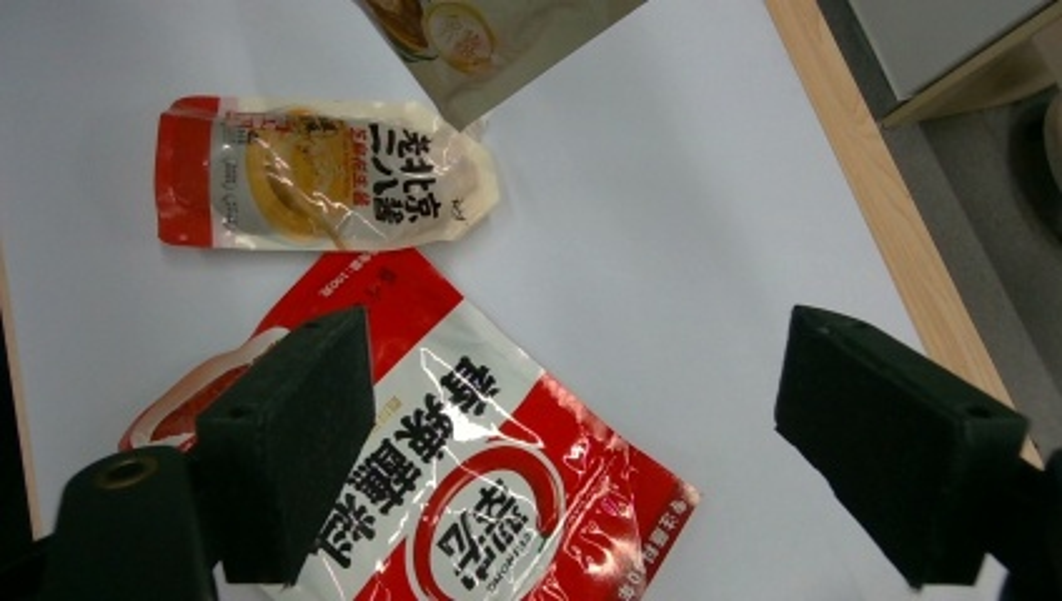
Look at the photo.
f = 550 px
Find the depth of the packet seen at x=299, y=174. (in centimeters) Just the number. 26.2
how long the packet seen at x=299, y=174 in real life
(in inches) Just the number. 6.3
